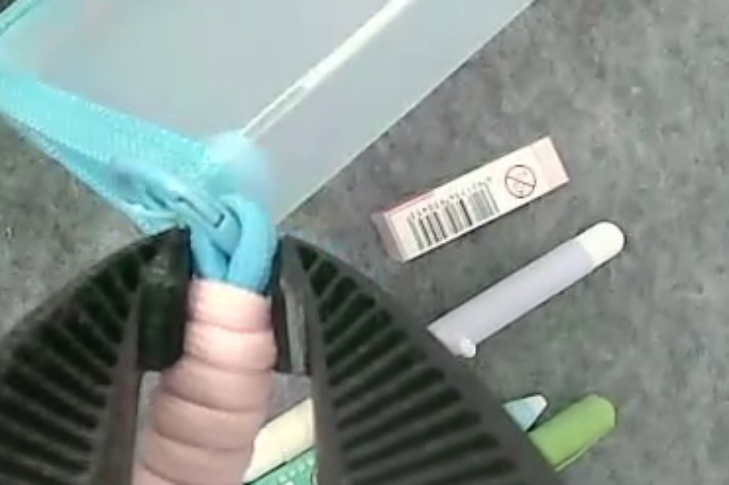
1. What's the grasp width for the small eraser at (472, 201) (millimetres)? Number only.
16
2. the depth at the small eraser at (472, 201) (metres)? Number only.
0.266
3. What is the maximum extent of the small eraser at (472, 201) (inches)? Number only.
2.4
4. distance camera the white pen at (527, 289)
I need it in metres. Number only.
0.274
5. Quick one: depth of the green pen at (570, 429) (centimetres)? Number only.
27.5
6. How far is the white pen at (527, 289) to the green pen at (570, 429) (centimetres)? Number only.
4.5
